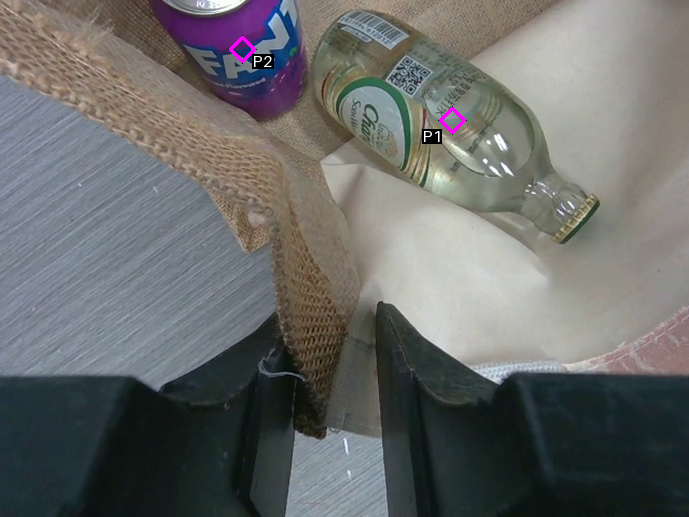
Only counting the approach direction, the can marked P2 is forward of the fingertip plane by 11 cm.
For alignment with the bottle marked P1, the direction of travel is right.
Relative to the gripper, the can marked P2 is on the left.
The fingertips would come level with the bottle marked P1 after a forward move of 9 cm.
